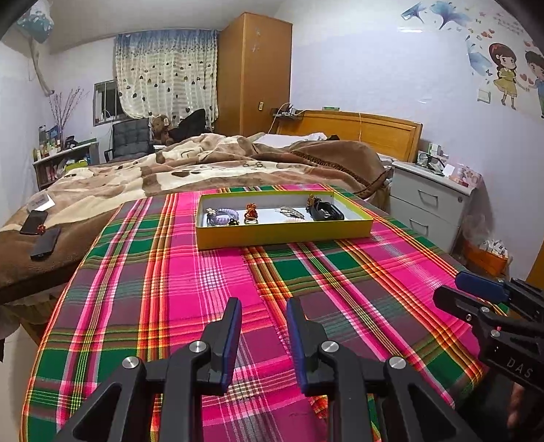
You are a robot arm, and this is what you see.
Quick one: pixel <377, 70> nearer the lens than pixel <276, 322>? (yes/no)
no
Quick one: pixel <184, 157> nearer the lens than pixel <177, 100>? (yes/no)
yes
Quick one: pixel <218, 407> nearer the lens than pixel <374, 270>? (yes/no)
yes
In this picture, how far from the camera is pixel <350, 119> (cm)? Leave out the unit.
150
